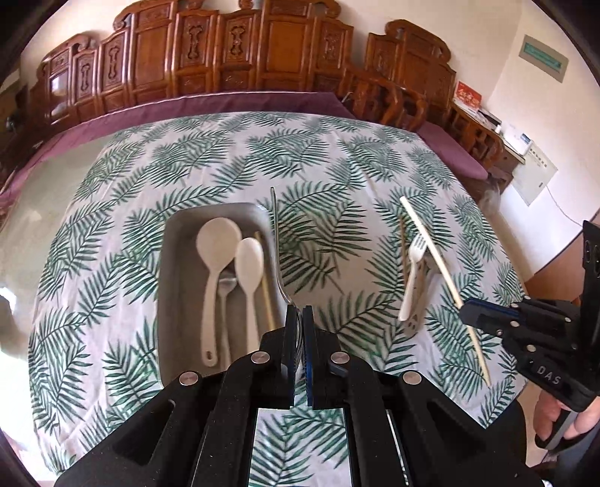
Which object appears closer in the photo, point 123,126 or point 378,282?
point 378,282

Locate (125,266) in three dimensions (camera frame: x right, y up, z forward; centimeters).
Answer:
(-23.4, -1.5, 24.6)

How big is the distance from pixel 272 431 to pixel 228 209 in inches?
9.97

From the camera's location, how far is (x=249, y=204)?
264 mm

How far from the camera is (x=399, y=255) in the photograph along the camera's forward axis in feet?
1.082

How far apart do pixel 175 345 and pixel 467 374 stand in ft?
1.237

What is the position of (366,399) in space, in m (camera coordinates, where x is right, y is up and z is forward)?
(0.020, -0.044, 0.059)

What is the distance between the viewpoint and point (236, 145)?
0.425 meters

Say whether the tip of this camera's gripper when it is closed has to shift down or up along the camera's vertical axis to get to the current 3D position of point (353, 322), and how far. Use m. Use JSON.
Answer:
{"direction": "down", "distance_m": 0.045}

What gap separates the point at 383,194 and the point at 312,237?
0.619 feet

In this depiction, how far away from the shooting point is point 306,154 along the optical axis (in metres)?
0.436

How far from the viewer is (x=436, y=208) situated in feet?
1.385

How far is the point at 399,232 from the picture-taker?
35.7 centimetres

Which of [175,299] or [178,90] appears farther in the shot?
[178,90]

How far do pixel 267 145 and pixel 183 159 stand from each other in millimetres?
175

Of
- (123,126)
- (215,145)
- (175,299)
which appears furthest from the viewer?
(123,126)

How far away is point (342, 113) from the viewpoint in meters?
0.877

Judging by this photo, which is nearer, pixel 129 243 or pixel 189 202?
pixel 129 243

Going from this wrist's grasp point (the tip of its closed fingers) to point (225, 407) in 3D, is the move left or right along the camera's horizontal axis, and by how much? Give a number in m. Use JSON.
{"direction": "left", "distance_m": 0.022}

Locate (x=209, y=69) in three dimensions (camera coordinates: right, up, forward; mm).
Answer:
(-453, 930, 811)

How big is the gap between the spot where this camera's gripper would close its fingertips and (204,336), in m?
0.132

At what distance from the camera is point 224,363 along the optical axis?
0.206 meters

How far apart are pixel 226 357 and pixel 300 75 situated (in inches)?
50.09

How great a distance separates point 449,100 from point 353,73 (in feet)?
2.695

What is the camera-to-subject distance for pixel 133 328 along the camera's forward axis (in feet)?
0.680

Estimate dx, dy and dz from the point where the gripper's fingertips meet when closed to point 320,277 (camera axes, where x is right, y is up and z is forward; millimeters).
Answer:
(26, 7, 157)

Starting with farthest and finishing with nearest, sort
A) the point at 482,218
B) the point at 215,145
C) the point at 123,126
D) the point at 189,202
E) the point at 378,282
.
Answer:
the point at 123,126 > the point at 482,218 > the point at 215,145 > the point at 189,202 > the point at 378,282
